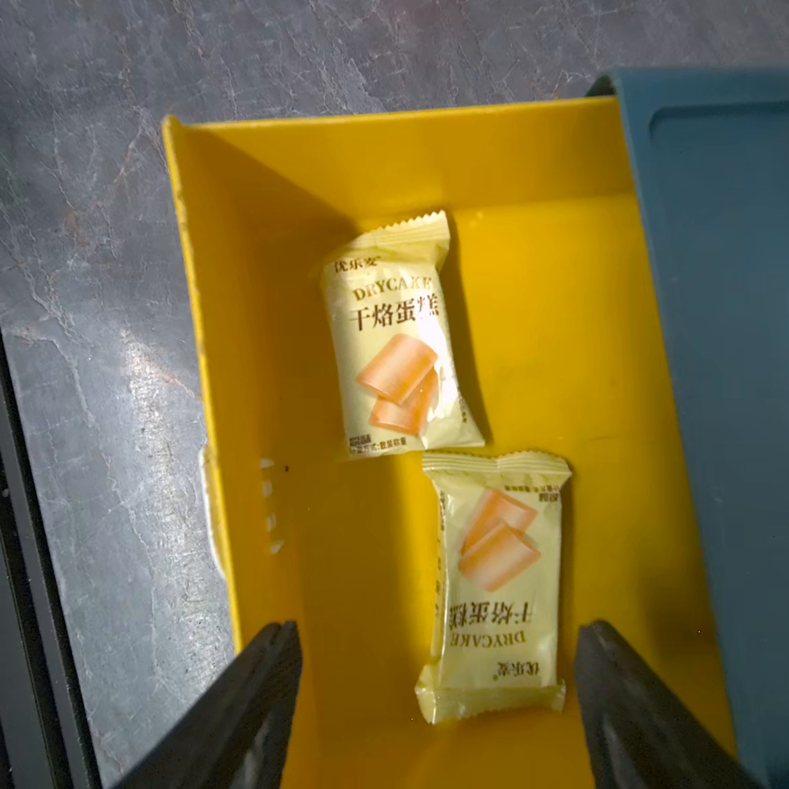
Q1. How far forward until the jaws are level with the pale yellow cookie packet at pixel (492, 661)?
A1. Approximately 3.8 centimeters.

Q2. In the wrist cam view, is the pale yellow cookie packet at pixel (492, 661) up or down from where the gripper points, and by how much?
A2. Down 6.1 centimeters.

Q3. Looking at the image, how far left or right of the fingertips is the pale yellow cookie packet at pixel (492, 661)?
A3. Right 1.8 centimeters.

